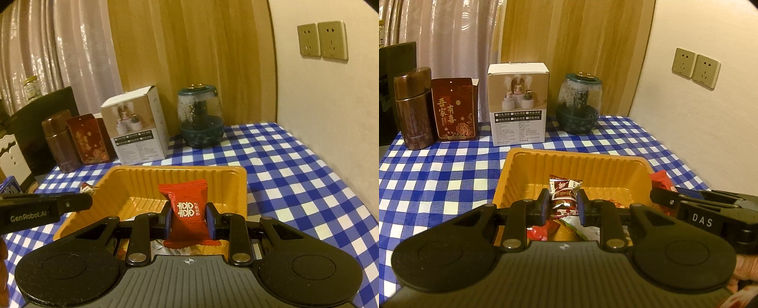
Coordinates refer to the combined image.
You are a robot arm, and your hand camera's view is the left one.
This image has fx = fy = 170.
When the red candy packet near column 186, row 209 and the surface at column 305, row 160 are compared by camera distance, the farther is the surface at column 305, row 160.
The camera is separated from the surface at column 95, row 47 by 1051 millimeters.
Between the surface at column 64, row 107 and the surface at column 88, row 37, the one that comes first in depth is the surface at column 64, row 107.
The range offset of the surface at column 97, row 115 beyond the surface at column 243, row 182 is 190 millimeters.
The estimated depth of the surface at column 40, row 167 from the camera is 704 millimeters.
